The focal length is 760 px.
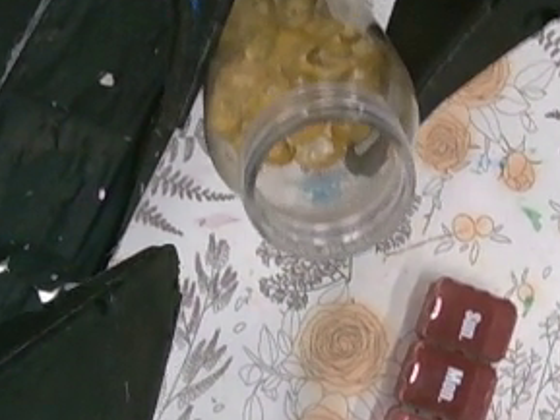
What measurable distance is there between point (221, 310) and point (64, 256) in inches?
2.80

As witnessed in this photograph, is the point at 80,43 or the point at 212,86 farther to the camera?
the point at 80,43

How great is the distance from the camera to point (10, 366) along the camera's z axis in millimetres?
94

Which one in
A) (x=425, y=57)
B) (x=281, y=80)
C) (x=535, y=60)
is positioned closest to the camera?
(x=281, y=80)

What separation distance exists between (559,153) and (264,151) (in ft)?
0.813

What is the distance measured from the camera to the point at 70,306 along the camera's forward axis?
11.6 centimetres

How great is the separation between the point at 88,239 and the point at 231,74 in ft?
0.638

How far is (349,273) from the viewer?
34.6 centimetres

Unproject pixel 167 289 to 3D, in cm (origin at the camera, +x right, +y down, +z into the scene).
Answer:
(-2.0, 1.5, 14.9)

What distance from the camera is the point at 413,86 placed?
0.194 meters

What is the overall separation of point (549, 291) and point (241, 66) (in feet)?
0.763

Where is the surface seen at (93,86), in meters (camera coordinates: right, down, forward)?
(-0.082, -0.056, 0.356)

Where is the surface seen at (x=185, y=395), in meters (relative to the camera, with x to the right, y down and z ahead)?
(-0.039, 0.078, 0.338)

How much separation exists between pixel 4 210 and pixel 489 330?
214 mm

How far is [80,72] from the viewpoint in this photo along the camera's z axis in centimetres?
35.7

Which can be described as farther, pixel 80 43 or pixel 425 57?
pixel 80 43

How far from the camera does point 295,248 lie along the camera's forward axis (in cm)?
16.1

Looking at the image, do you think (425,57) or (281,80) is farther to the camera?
(425,57)

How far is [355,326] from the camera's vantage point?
343mm

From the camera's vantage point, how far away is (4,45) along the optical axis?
1.164ft

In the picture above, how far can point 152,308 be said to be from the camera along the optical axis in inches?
5.46

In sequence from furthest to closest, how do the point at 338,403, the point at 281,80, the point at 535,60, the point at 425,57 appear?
the point at 535,60
the point at 338,403
the point at 425,57
the point at 281,80

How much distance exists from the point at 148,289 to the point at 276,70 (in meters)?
0.059
